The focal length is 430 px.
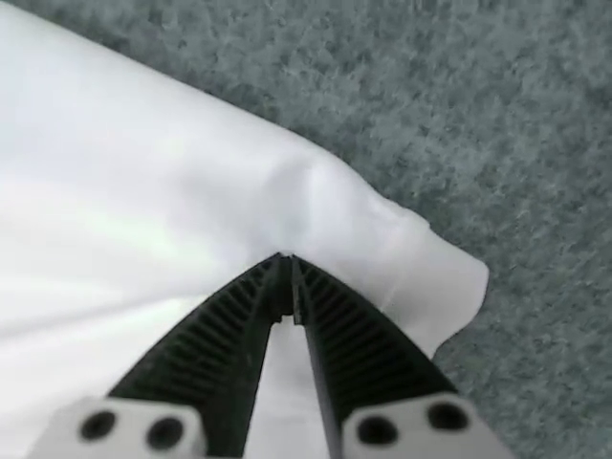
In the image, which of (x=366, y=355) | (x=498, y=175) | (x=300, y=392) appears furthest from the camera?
(x=300, y=392)

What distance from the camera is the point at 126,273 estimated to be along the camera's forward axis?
122 millimetres

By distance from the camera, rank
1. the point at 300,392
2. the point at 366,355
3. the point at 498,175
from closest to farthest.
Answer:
the point at 366,355
the point at 498,175
the point at 300,392

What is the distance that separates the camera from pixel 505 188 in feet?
0.377

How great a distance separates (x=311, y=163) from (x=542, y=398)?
0.364 ft

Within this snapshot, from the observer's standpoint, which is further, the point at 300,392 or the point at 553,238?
the point at 300,392

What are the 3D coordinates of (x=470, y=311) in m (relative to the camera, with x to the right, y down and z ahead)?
(0.049, 0.026, 0.126)

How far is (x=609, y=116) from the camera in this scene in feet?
0.356

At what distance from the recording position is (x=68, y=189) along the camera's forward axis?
11.2 centimetres

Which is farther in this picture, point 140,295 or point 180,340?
point 140,295

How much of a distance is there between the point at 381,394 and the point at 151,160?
7.7 centimetres

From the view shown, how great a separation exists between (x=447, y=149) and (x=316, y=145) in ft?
0.109

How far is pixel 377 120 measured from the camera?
0.108 metres

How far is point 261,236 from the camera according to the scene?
0.120 meters

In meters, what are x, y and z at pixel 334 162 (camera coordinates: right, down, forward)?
(0.008, -0.016, 0.110)

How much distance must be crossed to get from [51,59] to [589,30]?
0.411ft

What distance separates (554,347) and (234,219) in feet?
0.349

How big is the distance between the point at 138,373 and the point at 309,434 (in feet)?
0.262

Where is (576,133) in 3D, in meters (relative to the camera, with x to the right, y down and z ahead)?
(0.069, -0.023, 0.110)

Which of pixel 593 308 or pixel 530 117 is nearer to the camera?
pixel 530 117

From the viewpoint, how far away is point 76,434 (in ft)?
0.237

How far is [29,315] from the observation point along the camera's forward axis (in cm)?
12.6

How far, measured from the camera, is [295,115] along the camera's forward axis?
4.19 inches
